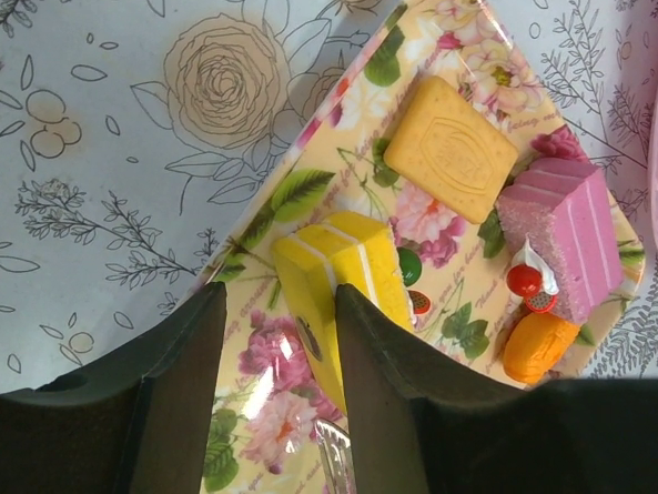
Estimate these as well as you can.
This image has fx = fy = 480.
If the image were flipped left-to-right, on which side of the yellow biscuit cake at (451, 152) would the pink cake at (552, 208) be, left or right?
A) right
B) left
B
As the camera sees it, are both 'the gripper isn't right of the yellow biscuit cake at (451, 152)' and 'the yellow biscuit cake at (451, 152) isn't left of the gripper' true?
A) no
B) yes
B
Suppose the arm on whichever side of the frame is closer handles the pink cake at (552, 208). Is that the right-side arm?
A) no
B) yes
B
